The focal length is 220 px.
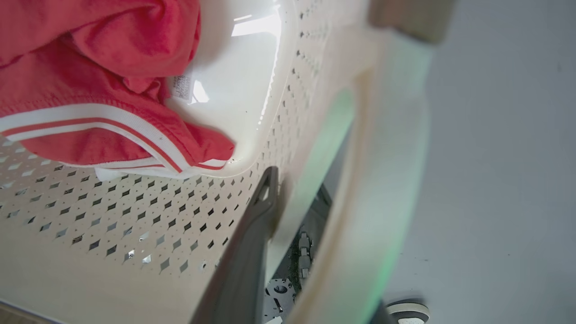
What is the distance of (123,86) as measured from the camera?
16.8 cm

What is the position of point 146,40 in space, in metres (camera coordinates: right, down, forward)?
(-0.097, -0.083, 0.151)

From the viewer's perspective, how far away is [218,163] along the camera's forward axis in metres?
0.231

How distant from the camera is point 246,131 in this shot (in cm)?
22.5

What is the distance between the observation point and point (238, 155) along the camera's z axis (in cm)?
23.3

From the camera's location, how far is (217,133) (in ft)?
0.735

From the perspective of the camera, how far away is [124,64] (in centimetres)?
15.3

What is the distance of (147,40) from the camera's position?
0.497ft

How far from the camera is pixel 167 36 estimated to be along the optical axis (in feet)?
0.495

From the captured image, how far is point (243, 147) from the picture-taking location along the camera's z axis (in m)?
0.231
